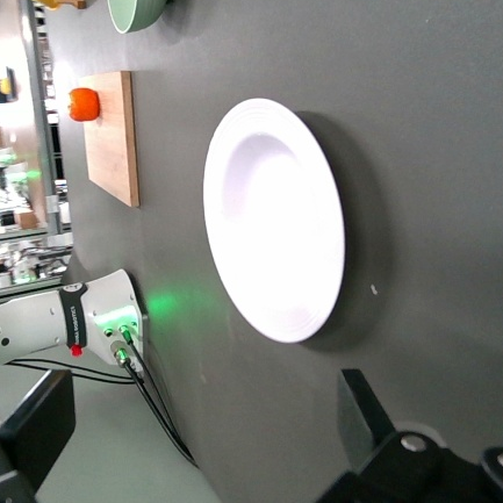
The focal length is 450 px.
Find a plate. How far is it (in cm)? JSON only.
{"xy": [273, 209], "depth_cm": 43.2}
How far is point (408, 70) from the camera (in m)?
0.289
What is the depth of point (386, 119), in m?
0.310
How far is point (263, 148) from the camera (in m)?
0.416
